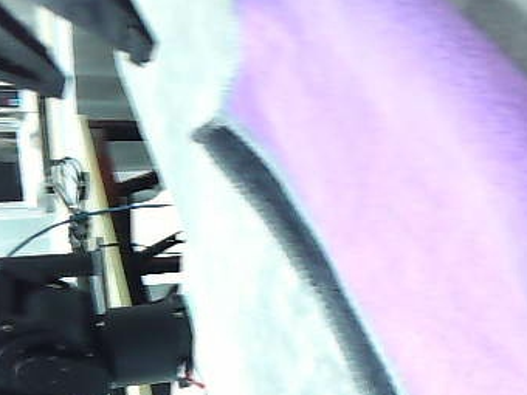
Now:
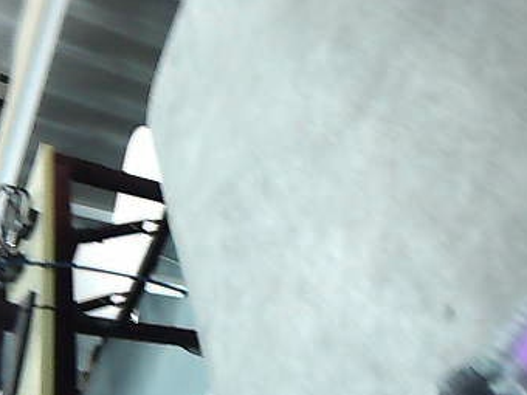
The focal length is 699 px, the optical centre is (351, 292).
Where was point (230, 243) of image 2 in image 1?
[170, 127]
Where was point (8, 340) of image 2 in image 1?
[94, 282]
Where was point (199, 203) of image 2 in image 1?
[152, 107]
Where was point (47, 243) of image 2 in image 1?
[100, 197]
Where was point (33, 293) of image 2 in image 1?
[99, 238]
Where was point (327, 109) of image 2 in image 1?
[185, 2]
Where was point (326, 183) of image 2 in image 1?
[194, 55]
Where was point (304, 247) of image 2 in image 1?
[195, 106]
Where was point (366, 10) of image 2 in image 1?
out of view
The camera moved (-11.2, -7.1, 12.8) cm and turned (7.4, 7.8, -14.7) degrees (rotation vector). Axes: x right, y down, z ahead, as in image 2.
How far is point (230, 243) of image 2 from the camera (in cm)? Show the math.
Same point in image 1: (170, 127)
Lens distortion: small
Corrected for the turn = (170, 127) rotated by (-7.4, -7.8, 14.7) degrees = (109, 161)
Parallax in x = 109 - 230 = -121 px
Pixels from centre = 109 - 351 = -242 px
Depth = (focal length * move right - pixels from centre * move ahead) / parallax = (699 * (-11.2) - (-242) * 12.8) / (-121) = (-7828.8 - (-3097.6)) / (-121) = -4731.2 / (-121) = 39.1 cm
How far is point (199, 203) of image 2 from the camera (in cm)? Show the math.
Same point in image 1: (152, 107)
Lens distortion: small
Corrected for the turn = (152, 107) rotated by (-7.4, -7.8, 14.7) degrees = (97, 137)
Parallax in x = 97 - 199 = -102 px
Pixels from centre = 97 - 351 = -254 px
Depth = (focal length * move right - pixels from centre * move ahead) / parallax = (699 * (-11.2) - (-254) * 12.8) / (-102) = (-7828.8 - (-3251.2)) / (-102) = -4577.6 / (-102) = 44.9 cm
